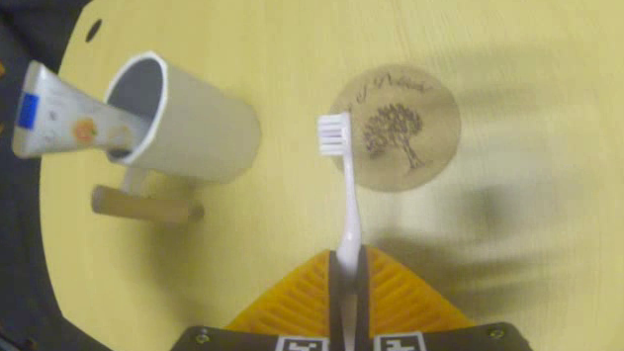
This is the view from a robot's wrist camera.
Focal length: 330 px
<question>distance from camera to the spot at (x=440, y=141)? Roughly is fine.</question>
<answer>about 19 cm</answer>
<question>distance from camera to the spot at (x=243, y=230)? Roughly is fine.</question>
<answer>about 25 cm</answer>
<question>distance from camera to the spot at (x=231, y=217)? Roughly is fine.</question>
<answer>about 26 cm</answer>
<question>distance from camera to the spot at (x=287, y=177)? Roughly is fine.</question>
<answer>about 24 cm</answer>
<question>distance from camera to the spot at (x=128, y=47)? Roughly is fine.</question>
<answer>about 40 cm</answer>
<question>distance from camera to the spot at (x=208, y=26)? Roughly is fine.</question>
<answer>about 31 cm</answer>
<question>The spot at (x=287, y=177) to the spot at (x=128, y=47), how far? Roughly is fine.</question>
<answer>about 38 cm</answer>
